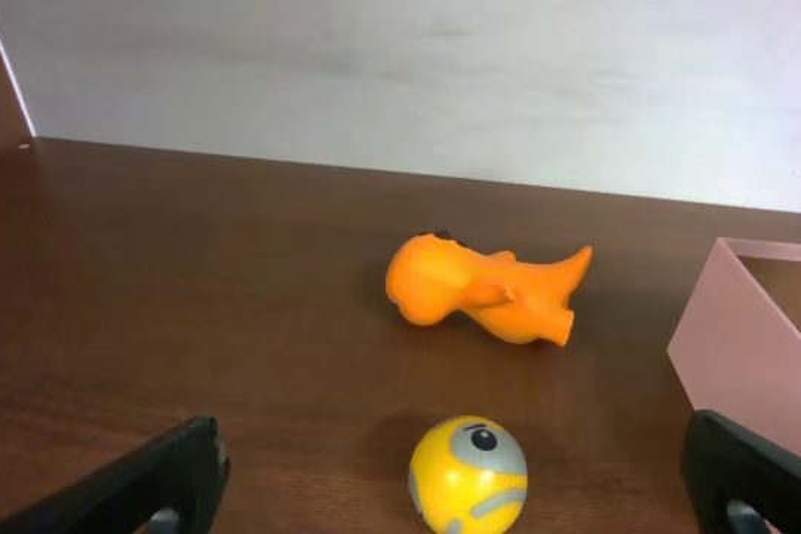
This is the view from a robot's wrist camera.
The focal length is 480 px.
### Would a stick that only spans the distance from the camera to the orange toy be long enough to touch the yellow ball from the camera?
yes

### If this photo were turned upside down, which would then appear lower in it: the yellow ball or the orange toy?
the orange toy

